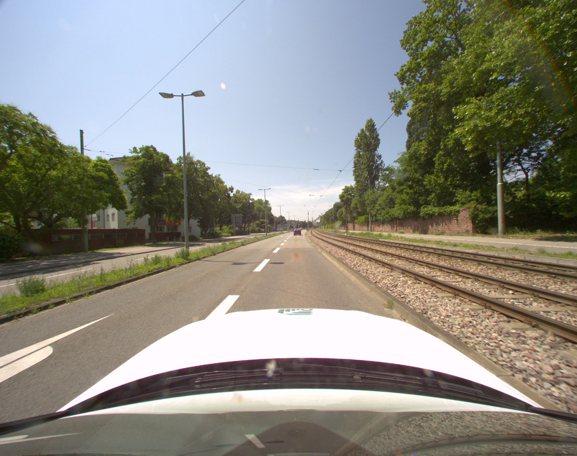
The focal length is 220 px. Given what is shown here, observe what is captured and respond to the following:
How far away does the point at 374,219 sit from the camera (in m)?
40.7

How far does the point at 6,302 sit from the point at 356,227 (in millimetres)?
58649

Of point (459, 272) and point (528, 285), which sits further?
point (459, 272)

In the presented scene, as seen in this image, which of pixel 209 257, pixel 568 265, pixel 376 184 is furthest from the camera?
pixel 376 184

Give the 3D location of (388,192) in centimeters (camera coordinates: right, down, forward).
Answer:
(1725, -608, 3885)

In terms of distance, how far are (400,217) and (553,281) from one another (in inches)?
1022

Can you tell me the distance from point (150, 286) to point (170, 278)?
98cm

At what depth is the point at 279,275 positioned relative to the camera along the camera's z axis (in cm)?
714

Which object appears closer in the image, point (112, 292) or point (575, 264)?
point (112, 292)

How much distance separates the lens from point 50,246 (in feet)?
60.8

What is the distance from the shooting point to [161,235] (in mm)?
41882

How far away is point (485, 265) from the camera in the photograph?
6.88m

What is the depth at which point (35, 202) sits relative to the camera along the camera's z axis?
15.6 meters

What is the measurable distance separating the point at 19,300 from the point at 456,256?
1248cm

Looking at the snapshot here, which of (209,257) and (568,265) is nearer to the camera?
(568,265)

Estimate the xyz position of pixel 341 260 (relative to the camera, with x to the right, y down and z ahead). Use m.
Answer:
(2.19, 1.48, 9.64)

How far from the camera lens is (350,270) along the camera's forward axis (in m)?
7.06

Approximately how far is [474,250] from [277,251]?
35.6 ft

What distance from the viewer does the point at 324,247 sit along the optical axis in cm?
1580

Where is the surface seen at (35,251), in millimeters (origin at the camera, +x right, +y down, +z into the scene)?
(-22121, 2068, 18610)

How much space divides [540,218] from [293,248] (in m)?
18.8

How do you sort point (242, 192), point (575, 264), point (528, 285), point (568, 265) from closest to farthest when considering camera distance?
point (528, 285), point (568, 265), point (575, 264), point (242, 192)

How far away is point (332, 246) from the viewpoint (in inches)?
641
